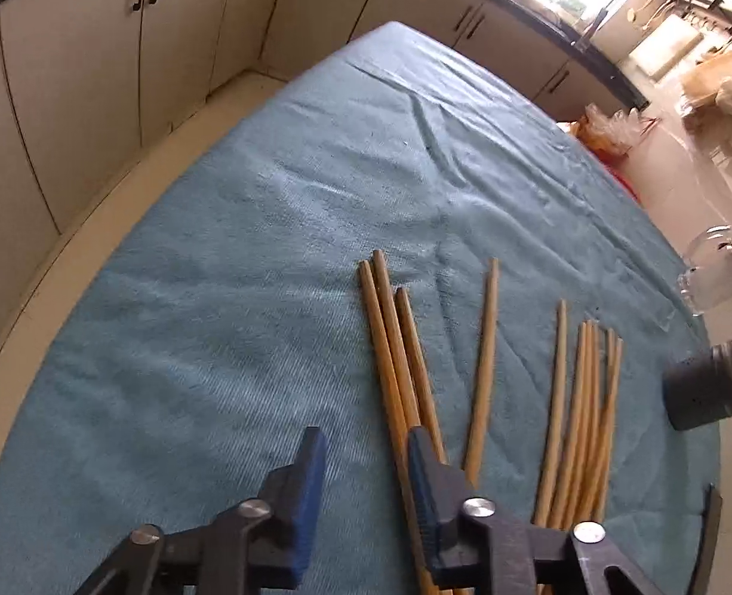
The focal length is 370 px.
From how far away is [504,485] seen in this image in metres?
0.164

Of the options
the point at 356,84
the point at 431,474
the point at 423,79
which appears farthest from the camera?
the point at 423,79

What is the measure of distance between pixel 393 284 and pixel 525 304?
99 mm

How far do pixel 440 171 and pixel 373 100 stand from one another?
0.085 metres

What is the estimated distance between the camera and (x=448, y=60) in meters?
0.402

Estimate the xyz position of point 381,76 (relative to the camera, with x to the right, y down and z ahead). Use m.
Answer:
(0.014, -0.208, 0.300)

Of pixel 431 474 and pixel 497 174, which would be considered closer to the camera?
pixel 431 474

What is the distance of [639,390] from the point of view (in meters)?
0.256

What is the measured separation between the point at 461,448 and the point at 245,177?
18.0 cm

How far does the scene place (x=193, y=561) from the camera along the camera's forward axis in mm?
57

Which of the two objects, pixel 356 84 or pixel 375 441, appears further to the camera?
pixel 356 84

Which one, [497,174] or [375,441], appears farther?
[497,174]

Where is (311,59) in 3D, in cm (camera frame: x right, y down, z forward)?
(-22.5, -102.5, 132.0)

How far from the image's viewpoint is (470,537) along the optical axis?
6.7cm

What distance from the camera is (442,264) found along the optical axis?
0.699 feet

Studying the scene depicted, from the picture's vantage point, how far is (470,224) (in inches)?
9.50

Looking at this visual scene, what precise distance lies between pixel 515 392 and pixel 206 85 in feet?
4.676

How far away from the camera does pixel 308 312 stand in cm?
16.4

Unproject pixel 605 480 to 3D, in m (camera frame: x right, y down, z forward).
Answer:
(0.164, 0.117, 0.186)

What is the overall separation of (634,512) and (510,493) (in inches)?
6.01

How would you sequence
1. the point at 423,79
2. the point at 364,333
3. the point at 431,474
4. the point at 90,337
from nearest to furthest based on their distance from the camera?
1. the point at 431,474
2. the point at 90,337
3. the point at 364,333
4. the point at 423,79

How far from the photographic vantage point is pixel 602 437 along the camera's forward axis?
0.657 ft

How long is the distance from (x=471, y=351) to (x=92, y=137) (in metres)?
1.013
